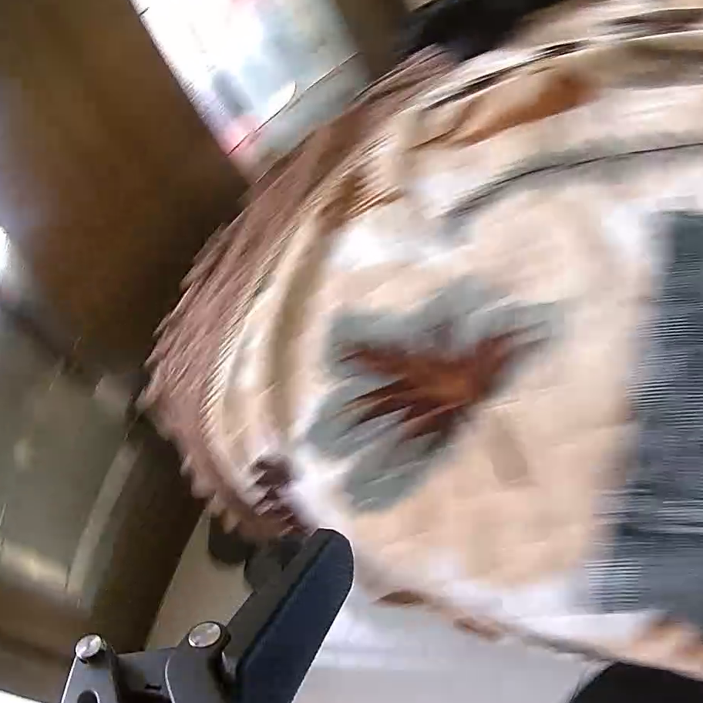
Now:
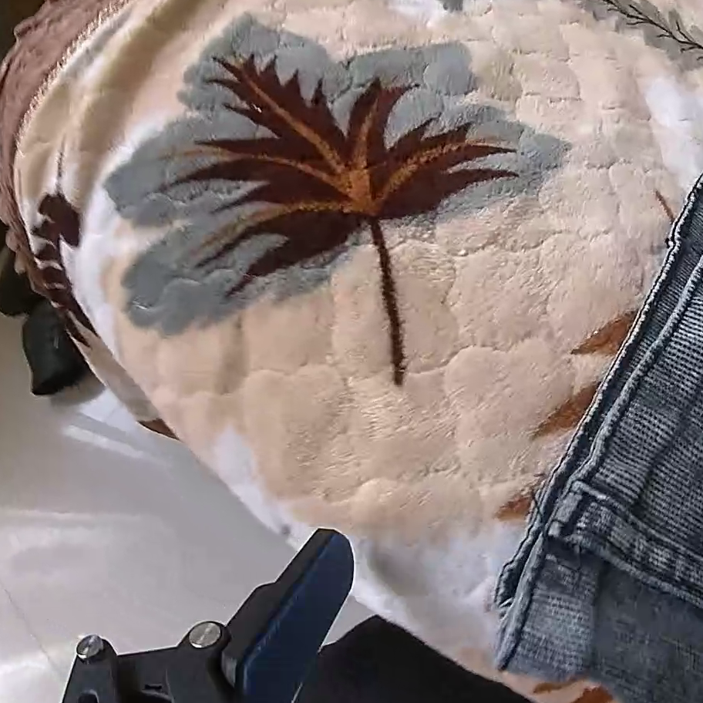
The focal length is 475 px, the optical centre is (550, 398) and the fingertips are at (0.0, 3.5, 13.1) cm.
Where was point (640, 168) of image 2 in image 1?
[623, 286]
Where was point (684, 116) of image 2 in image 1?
[642, 224]
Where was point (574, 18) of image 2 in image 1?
[538, 198]
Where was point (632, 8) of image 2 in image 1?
[571, 158]
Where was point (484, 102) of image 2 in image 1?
[513, 300]
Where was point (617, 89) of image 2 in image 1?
[588, 237]
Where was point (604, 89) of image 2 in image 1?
[580, 242]
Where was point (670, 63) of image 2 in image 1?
[618, 187]
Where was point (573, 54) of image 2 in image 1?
[550, 229]
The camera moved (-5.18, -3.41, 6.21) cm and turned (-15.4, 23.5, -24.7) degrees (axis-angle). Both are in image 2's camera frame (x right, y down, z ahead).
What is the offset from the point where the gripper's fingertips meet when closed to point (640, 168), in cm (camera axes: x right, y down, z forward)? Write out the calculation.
Match in image 1: (623, 286)
Lens distortion: significant, but it mostly cancels in the depth
With the camera's turn undone = (623, 286) rotated by (15.4, -23.5, 24.7) degrees = (503, 144)
Shift in x = 503 − 640 = -137 px
Pixels from centre = 503 − 550 = -47 px
Depth = (focal length × move right − pixels from centre × move ahead) ÷ shift = (475 × (-5.18) − (-47) × 6.21) ÷ (-137) = (-2460.5 − (-291.87)) ÷ (-137) = -2168.63 ÷ (-137) = 15.8 cm
Right of the camera ≈ 3.3 cm
Down from the camera ≈ -8.5 cm
Offset = (right, down, depth) − fingertips = (3.3, -8.5, 15.8) − (0.0, 3.5, 13.1) = (3.3, -12.0, 2.7) cm
Is that point where the fingertips would close? no
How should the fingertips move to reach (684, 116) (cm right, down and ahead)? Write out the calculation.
Match in image 1: (642, 224)
Lens distortion: too large to triangulate
Depth by eye ≈ 17.2 cm
Right of the camera ≈ 5.8 cm
Down from the camera ≈ -12.1 cm
Offset = (right, down, depth) − fingertips = (5.8, -12.1, 17.2) − (0.0, 3.5, 13.1) = (5.8, -15.6, 4.1) cm
Is that point where the fingertips would close? no
